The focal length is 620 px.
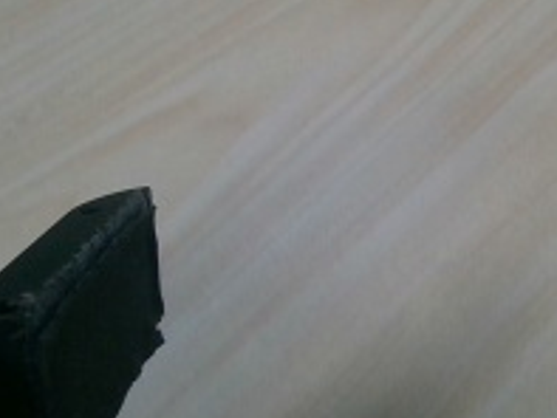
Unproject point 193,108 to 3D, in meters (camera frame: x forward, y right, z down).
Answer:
(0.190, -0.025, -0.031)

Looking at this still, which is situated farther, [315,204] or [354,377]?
[315,204]

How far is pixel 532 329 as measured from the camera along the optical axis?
150 mm

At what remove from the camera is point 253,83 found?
0.192 m

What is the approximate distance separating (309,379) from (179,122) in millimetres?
85

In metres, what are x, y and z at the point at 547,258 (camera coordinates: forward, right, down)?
(0.158, 0.072, 0.013)

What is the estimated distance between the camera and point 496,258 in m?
0.159

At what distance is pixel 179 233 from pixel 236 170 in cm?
2.4

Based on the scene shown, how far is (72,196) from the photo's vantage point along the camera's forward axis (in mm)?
179

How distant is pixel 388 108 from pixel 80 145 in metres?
0.092

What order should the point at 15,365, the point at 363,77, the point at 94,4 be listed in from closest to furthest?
1. the point at 15,365
2. the point at 363,77
3. the point at 94,4

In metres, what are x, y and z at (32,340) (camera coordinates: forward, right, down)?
(0.067, -0.025, 0.014)

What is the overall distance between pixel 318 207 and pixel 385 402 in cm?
5.5

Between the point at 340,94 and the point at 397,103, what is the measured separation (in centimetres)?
1.8

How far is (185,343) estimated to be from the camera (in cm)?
15.6

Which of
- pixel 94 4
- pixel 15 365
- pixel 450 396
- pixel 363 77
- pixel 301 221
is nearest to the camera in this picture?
pixel 15 365

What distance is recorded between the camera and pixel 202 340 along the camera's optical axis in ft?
0.514

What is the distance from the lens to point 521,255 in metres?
0.158

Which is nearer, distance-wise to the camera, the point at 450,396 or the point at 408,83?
the point at 450,396

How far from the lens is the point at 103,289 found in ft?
0.265

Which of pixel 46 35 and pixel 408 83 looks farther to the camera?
pixel 46 35

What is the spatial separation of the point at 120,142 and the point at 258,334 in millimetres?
72

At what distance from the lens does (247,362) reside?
15.3cm
